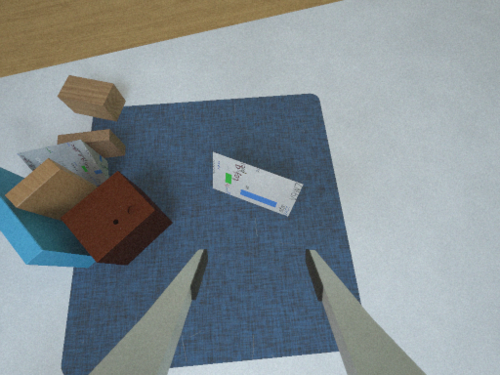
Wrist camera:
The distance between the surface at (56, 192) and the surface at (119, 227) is 8.8 cm.
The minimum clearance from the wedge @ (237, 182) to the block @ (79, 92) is 20.0 cm.
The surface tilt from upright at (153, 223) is 0°.
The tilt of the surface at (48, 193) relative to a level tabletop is 90°.
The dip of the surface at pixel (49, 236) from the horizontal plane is 90°.
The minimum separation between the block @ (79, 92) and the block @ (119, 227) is 13.5 cm.
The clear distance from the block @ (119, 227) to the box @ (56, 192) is 2.3 cm.
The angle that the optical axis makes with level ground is 71°.
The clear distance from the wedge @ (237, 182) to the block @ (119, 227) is 7.8 cm.
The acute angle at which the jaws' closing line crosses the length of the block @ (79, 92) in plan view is 12°.
